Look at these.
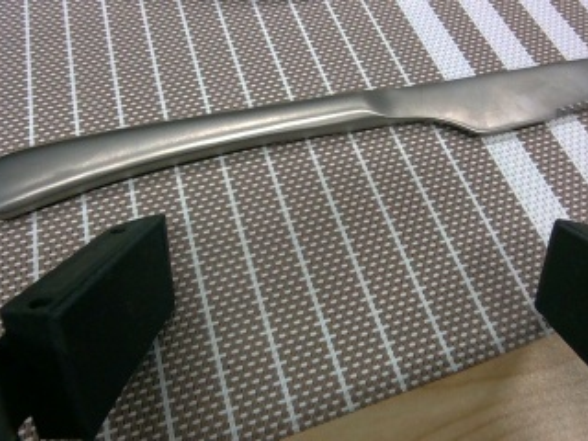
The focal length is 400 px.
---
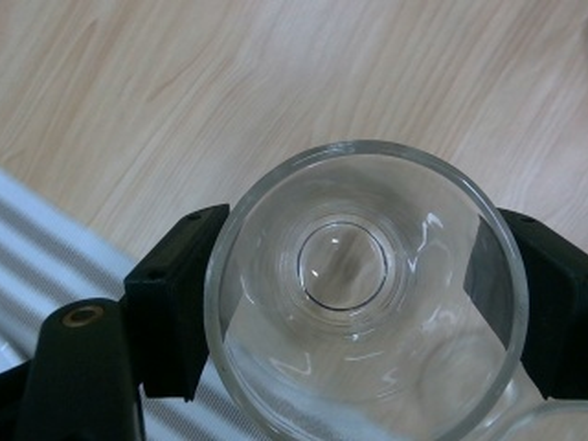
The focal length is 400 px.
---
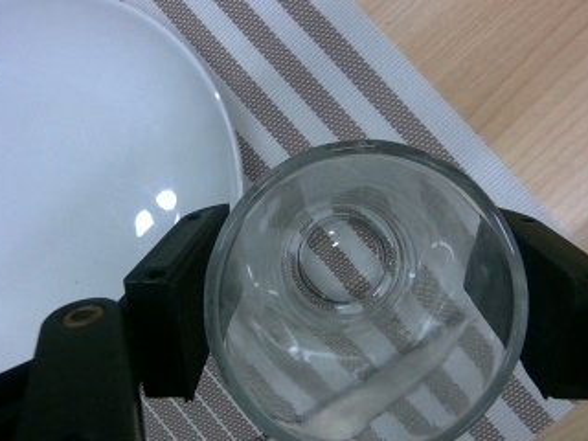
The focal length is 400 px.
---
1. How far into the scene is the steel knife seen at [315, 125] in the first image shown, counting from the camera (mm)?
I'd estimate 117mm.
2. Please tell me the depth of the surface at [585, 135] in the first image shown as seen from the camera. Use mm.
The surface at [585, 135] in the first image shown sits about 118mm away.
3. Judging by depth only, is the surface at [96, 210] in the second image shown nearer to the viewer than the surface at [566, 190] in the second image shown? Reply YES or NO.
NO
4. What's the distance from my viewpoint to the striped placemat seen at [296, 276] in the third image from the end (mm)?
Roughly 102mm from the viewpoint.
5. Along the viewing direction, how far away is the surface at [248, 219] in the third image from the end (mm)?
109mm from the camera.
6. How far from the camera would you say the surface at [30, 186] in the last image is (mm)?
220mm.
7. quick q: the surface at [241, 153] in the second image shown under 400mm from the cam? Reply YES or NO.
YES
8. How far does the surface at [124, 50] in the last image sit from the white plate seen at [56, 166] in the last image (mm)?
About 71mm.
